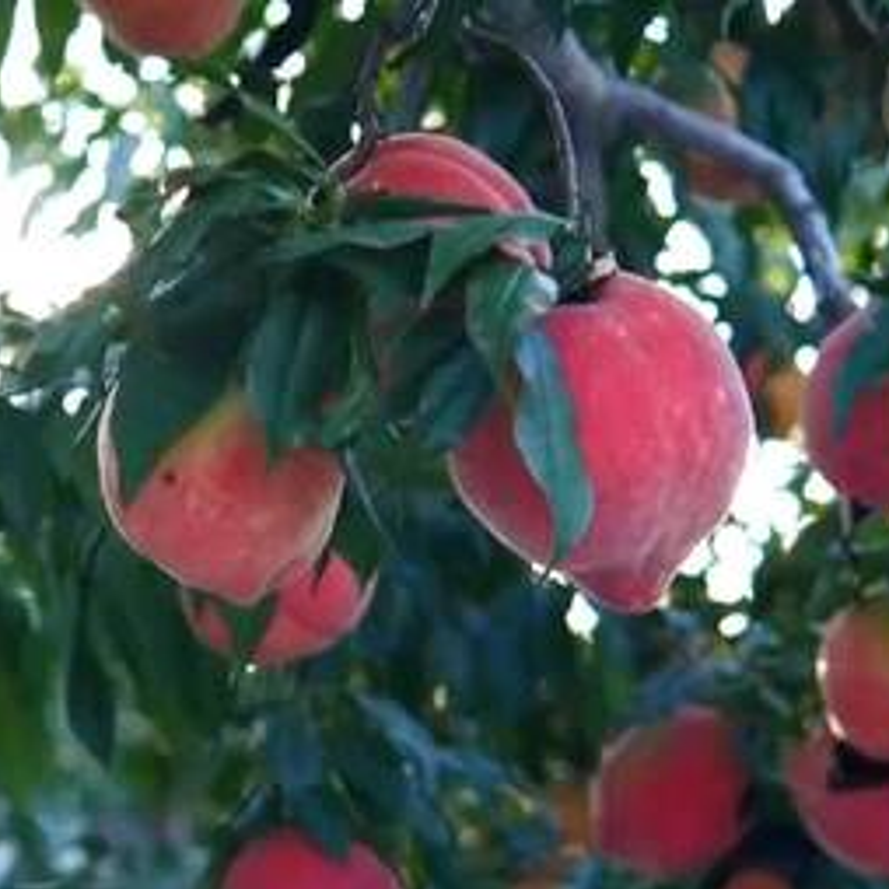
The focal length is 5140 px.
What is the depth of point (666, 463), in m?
1.396
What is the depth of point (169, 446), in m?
1.413
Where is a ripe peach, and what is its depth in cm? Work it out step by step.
Location: (624, 442)
Endpoints: (568, 575), (680, 302)
Apparent size = sqrt((680 - 568)^2 + (575 - 302)^2) = 295 px
Actual size ≈ 8.0 cm
Distance = focal length * actual size / apparent size = 5140 * 8.0 / 295 = 139.4 cm
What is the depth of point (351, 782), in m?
1.977
